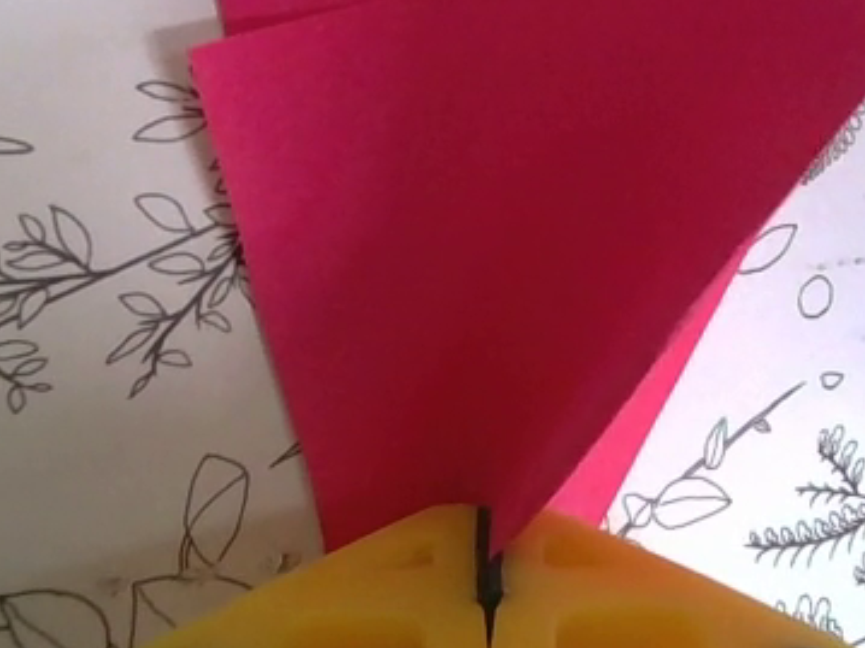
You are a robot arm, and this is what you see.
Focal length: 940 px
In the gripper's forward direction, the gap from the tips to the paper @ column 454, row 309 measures 0.012 metres.
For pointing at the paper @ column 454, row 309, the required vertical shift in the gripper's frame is up.
